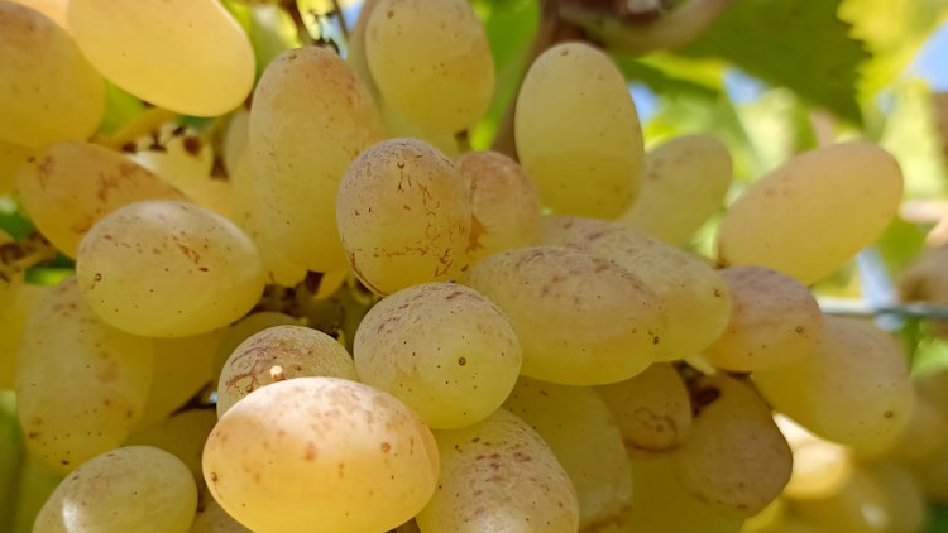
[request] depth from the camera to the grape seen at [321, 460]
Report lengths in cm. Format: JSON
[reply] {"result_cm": 18.8}
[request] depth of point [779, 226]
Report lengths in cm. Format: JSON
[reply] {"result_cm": 25.1}
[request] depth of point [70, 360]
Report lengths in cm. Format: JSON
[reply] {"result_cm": 22.9}
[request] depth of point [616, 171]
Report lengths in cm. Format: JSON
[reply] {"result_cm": 24.1}
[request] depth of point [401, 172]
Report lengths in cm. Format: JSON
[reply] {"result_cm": 20.7}
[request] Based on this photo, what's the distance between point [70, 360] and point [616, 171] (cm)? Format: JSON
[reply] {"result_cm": 6.3}
